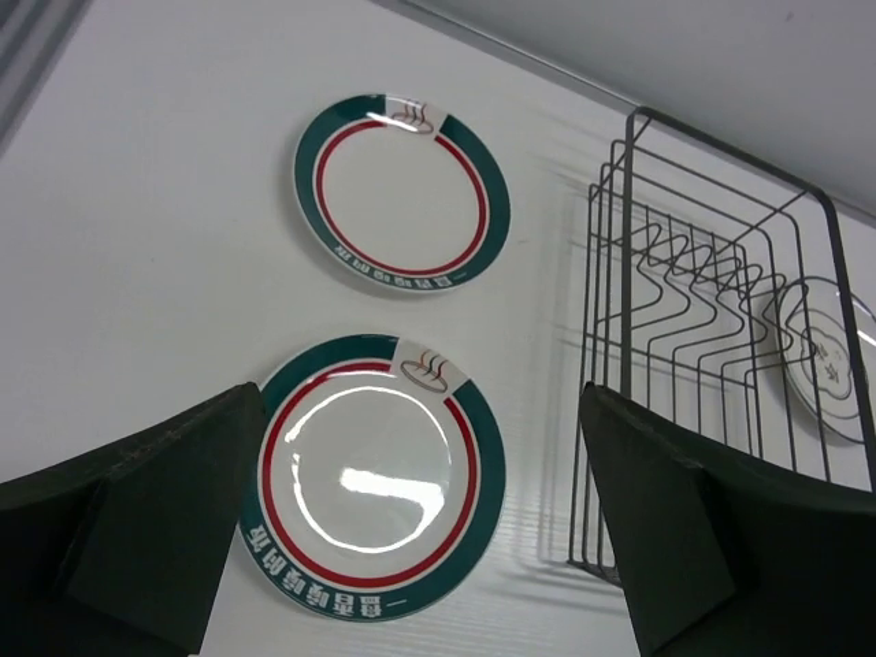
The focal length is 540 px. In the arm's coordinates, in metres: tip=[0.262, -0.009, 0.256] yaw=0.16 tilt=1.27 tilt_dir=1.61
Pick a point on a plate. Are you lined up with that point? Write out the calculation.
Plate: pixel (372, 505)
Where the gripper would land if it went straight down: (300, 486)
Offset right in the picture ≈ 0.053 m
Offset up in the picture ≈ -0.012 m
Picture right, in the arm's axes = (cos(yaw), sin(yaw)) = (cos(0.16), sin(0.16)) = (0.987, 0.159)
Picture up, in the arm's axes = (-sin(yaw), cos(yaw)) = (-0.159, 0.987)
Move = offset right × picture right + offset up × picture up = 0.053 × (0.987, 0.159) + (-0.012) × (-0.159, 0.987) = (0.054, -0.003) m
New position = tip + move = (0.262, -0.009) + (0.054, -0.003) = (0.316, -0.012) m
Length of the move = √(0.054² + (-0.003)²) = 0.054 m
Lined up (within 0.02 m)? 0.054 ≥ 0.02, so no
